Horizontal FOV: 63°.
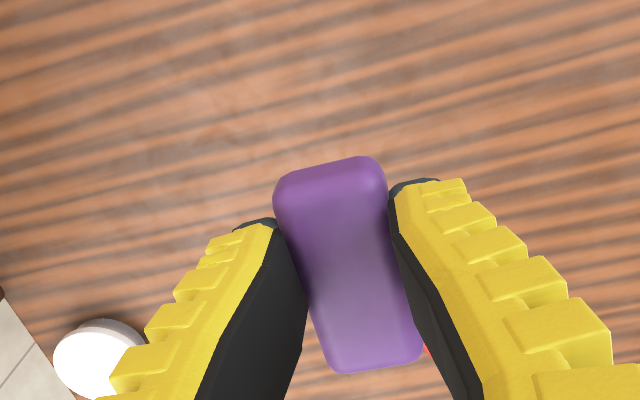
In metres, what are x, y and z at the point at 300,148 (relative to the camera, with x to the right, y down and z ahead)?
(-0.017, -0.045, 0.457)

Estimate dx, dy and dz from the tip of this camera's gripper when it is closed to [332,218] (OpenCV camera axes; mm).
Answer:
(-4, -10, -9)

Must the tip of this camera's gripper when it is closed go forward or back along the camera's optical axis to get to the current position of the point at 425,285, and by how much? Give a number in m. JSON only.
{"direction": "back", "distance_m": 0.043}

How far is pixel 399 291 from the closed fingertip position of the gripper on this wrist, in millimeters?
17

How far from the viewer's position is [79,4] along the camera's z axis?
0.41m

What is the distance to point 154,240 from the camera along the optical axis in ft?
1.65

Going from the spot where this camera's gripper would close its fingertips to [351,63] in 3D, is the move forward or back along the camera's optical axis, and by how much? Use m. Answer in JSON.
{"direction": "forward", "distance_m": 0.284}

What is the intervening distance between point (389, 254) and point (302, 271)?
0.92 inches

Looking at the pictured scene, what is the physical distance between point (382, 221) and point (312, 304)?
0.03 m

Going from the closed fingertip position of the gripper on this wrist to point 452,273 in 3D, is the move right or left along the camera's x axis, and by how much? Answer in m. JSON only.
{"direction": "right", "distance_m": 0.017}

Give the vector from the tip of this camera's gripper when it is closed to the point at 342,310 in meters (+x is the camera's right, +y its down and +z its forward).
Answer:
(-0.001, 0.015, 0.003)

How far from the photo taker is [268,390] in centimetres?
11.1

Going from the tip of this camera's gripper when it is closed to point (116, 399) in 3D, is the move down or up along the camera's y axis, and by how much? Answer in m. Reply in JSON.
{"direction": "down", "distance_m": 0.019}

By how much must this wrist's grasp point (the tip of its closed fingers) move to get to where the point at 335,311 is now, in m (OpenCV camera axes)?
(-0.003, 0.016, 0.003)

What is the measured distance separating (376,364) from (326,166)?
6.0 cm

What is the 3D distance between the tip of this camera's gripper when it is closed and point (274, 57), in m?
0.32

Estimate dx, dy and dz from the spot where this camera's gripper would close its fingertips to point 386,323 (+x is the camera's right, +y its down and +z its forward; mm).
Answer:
(11, 19, 4)

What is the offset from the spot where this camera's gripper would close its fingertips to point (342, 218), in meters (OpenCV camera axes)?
(-0.001, -0.010, -0.009)

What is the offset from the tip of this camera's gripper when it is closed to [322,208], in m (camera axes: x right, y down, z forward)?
(-0.006, -0.013, -0.010)

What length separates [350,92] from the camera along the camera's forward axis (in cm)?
43.4
